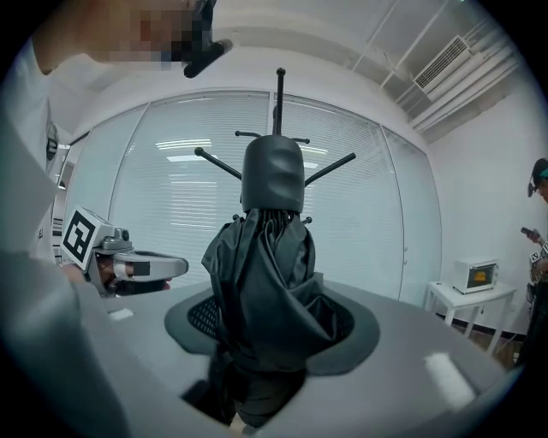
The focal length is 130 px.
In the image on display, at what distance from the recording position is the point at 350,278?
67.4 cm

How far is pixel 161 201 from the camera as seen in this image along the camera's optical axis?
615mm

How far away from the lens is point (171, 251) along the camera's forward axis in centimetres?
58.4

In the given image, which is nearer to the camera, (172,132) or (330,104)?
(172,132)

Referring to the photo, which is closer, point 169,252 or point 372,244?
point 169,252

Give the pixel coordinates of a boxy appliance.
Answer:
[475,276]

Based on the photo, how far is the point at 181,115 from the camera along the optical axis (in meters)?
0.708

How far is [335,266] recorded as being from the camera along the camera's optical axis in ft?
2.243

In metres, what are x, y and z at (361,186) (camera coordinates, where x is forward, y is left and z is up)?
(0.772, -0.601, 0.206)

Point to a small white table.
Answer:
[467,300]

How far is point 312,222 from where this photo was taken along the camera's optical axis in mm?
705

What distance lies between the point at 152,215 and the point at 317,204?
38.34 inches

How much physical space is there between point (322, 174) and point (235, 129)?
741 mm

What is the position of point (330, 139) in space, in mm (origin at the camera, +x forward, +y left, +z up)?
(810, -408, 566)

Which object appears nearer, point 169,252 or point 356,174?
point 169,252

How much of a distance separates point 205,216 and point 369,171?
1132 millimetres

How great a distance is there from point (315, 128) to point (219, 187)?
2.578ft

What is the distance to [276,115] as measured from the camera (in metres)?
0.304

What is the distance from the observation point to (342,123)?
0.853 meters
